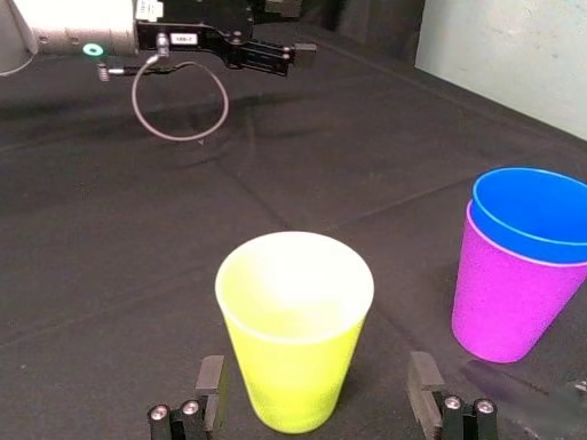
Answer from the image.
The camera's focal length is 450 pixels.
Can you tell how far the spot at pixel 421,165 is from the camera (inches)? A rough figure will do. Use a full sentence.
From where the picture was taken, the spot at pixel 421,165 is about 17 inches away.
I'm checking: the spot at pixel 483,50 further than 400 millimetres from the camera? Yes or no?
Yes.
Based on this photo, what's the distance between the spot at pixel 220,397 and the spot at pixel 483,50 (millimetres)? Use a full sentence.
As the crow flies, the spot at pixel 220,397 to the spot at pixel 483,50 is 887 millimetres.
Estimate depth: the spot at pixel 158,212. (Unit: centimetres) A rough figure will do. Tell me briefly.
The depth of the spot at pixel 158,212 is 36 centimetres.
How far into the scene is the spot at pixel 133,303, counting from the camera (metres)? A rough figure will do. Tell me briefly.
The spot at pixel 133,303 sits 0.28 metres from the camera.
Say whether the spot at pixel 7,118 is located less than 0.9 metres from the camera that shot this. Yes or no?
Yes.
